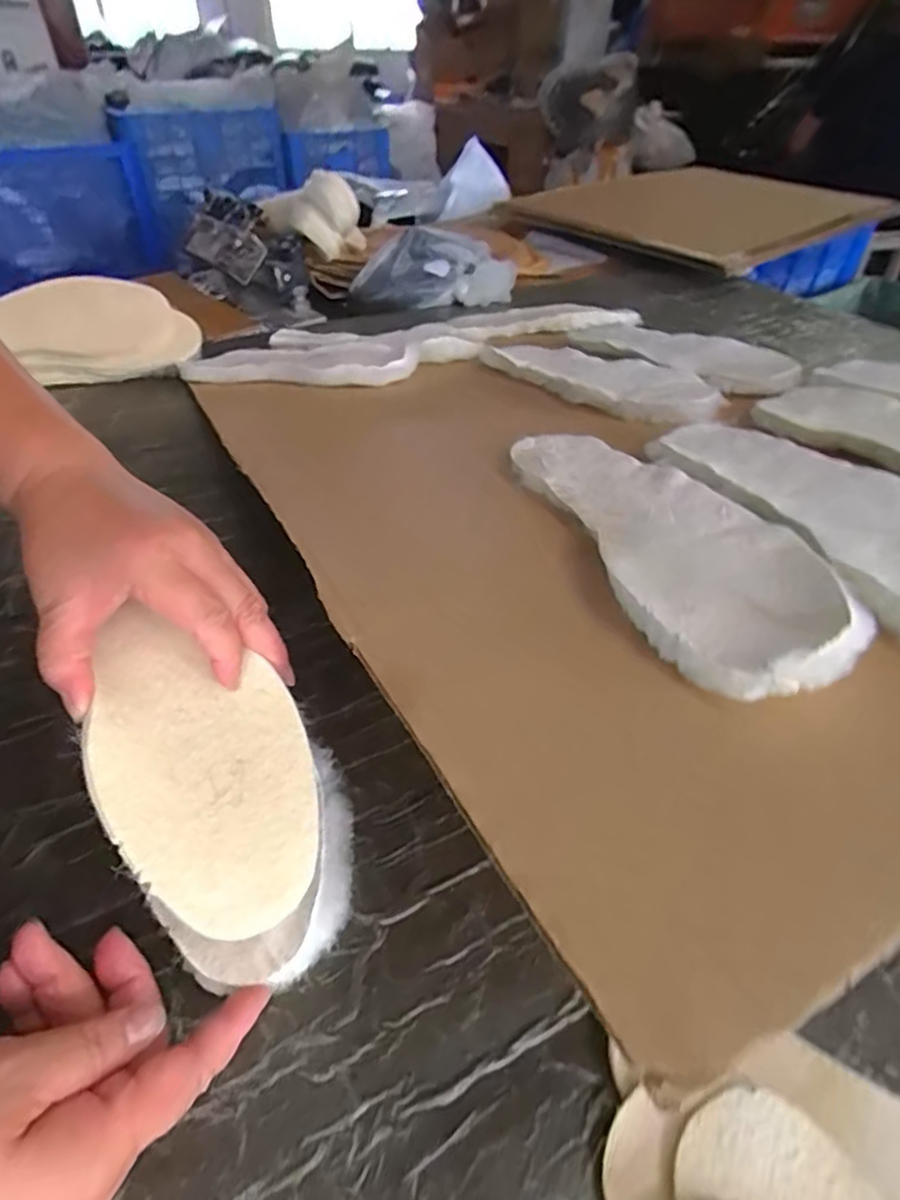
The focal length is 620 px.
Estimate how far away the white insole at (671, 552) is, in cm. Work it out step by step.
Opposite edges: (526, 437), (839, 679)
Actual size ≈ 22.2 cm
Size in pixels = sqrt((839 - 526)^2 + (679 - 437)^2) = 396 px
Distance = focal length * actual size / size in pixels = 620 * 22.2 / 396 = 34.8 cm
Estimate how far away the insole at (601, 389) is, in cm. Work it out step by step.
Opposite edges: (482, 351), (717, 410)
Actual size ≈ 23.0 cm
Size in pixels = sqrt((717 - 482)^2 + (410 - 351)^2) = 242 px
Distance = focal length * actual size / size in pixels = 620 * 23.0 / 242 = 58.9 cm
